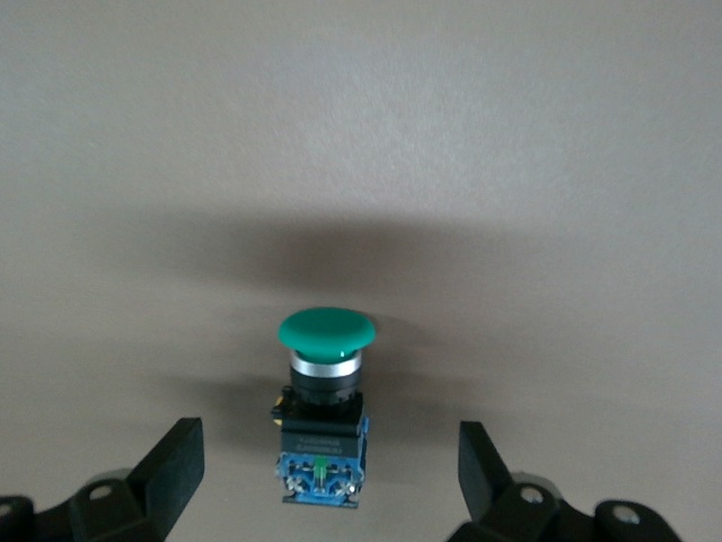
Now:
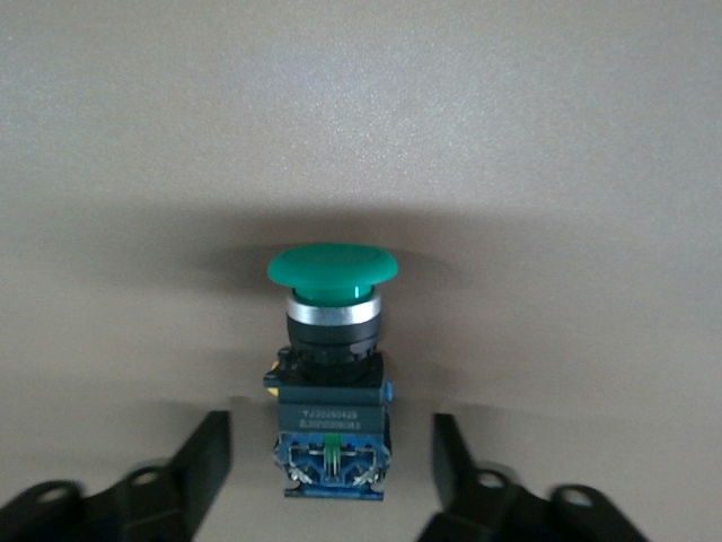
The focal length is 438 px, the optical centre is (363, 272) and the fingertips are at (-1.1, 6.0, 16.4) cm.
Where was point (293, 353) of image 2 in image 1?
[294, 392]
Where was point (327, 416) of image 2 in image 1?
[317, 443]
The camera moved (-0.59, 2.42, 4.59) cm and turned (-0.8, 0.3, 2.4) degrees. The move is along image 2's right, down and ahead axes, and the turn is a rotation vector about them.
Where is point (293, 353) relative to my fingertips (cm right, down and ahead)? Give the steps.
Match in image 1: (294, 392)
Lens distortion: small
With the camera's turn undone = (294, 392) rotated by (0.8, -0.3, -2.4) degrees = (297, 388)
Parallax in y = 388 − 353 = 35 px
Pixels from centre = 388 − 272 = 116 px
Depth = (focal length × move down − pixels from centre × move ahead) / parallax = (438 × 2.42 − 116 × 4.59) / 35 = (1059.96 − 532.44) / 35 = 527.52 / 35 = 15.1 cm
Right of the camera = (x − centre x) × depth / focal length = (293 − 363) × 15.1 / 438 = -2.4 cm
Down from the camera = (y − centre y) × depth / focal length = (353 − 272) × 15.1 / 438 = 2.8 cm
Offset = (right, down, depth) − fingertips = (-2.4, 2.8, 15.1) − (-1.1, 6.0, 16.4) = (-1.3, -3.2, -1.3) cm
Between the fingers? no
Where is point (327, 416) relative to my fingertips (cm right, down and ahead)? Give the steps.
Match in image 1: (317, 443)
Lens distortion: small
With the camera's turn undone = (317, 443) rotated by (0.8, -0.3, -2.4) degrees = (322, 438)
Parallax in y = 438 − 416 = 22 px
Pixels from centre = 438 − 272 = 166 px
Depth = (focal length × move down − pixels from centre × move ahead) / parallax = (438 × 2.42 − 166 × 4.59) / 22 = (1059.96 − 761.94) / 22 = 298.02 / 22 = 13.5 cm
Right of the camera = (x − centre x) × depth / focal length = (327 − 363) × 13.5 / 438 = -1.1 cm
Down from the camera = (y − centre y) × depth / focal length = (416 − 272) × 13.5 / 438 = 4.4 cm
Offset = (right, down, depth) − fingertips = (-1.1, 4.4, 13.5) − (-1.1, 6.0, 16.4) = (0.0, -1.6, -2.9) cm
Between the fingers? no
